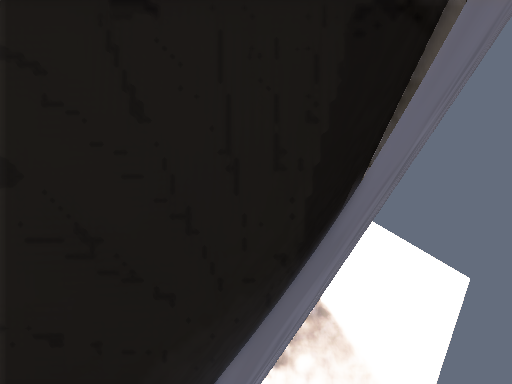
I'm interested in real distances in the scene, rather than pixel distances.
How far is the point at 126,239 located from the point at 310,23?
0.374 feet

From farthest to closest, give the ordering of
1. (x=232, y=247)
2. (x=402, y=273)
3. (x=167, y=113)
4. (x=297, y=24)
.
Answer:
(x=402, y=273), (x=232, y=247), (x=297, y=24), (x=167, y=113)

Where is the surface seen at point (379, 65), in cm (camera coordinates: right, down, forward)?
(10.3, -10.6, 18.8)

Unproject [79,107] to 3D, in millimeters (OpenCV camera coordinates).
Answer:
(-40, -19, 51)

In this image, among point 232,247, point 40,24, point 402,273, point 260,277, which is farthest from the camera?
point 402,273

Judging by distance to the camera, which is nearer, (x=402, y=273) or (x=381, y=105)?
(x=381, y=105)

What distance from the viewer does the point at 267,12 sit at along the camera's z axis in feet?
0.250

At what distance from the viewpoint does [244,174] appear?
0.387 ft

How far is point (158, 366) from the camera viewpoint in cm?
16.5

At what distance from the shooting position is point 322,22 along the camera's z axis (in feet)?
0.333

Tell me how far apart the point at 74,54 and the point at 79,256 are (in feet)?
0.188

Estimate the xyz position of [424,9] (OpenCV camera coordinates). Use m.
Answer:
(0.150, -0.163, 0.201)

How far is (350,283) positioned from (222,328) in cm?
90.7

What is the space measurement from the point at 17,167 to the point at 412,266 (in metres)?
1.292

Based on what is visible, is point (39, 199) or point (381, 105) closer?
point (39, 199)

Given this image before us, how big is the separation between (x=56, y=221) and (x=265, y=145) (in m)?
0.089

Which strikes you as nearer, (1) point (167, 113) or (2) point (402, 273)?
(1) point (167, 113)

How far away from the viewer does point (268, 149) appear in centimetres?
12.3

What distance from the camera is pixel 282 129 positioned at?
123 millimetres

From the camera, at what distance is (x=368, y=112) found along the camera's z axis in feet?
0.780

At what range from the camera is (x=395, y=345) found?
842 mm

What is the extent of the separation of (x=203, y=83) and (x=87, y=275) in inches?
2.96

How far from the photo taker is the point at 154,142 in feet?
0.229
